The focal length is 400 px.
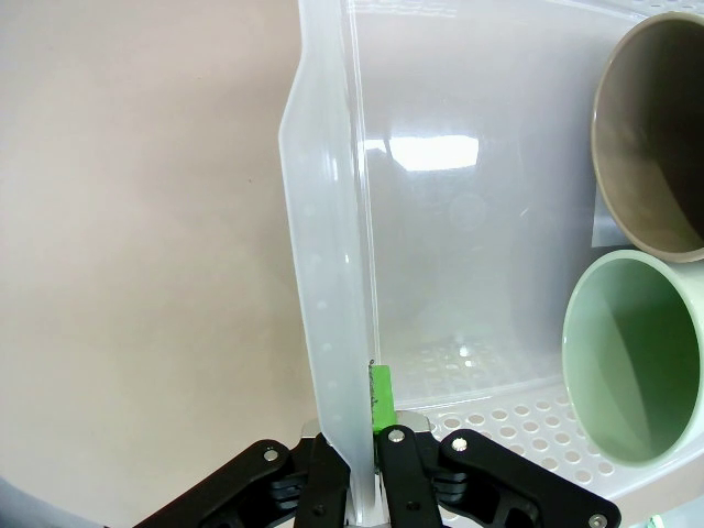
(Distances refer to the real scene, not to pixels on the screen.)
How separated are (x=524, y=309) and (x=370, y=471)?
0.139 meters

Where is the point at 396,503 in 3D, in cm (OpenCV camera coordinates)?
(0.9, 4.9, 7.4)

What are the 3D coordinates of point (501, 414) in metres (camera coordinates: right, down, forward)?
(0.085, 0.082, 0.205)

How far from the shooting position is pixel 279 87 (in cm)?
15.8

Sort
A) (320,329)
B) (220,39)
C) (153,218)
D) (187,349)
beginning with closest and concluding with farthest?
1. (320,329)
2. (220,39)
3. (153,218)
4. (187,349)

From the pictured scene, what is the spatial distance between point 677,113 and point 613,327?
0.120 metres

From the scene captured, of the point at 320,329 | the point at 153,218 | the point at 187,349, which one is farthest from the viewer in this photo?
the point at 187,349

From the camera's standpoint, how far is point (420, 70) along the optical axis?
15.5 centimetres

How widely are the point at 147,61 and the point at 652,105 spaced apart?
248 mm

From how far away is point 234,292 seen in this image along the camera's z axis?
191mm

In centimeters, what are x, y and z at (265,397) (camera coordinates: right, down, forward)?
(-4.8, 7.1, 21.2)

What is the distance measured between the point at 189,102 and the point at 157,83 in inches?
0.82

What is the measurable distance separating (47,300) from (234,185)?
15.3cm

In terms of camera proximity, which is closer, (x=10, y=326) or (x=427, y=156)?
(x=427, y=156)

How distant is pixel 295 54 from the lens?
0.153 meters

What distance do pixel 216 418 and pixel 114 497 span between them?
0.172 metres

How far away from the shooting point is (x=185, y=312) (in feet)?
0.646

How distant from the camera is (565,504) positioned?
0.068 m

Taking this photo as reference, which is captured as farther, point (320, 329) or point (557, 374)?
point (557, 374)

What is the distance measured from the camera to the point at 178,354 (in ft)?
0.675

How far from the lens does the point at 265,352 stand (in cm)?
20.2

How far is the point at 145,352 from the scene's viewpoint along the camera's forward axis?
207 mm

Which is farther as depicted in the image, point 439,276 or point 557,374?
point 557,374
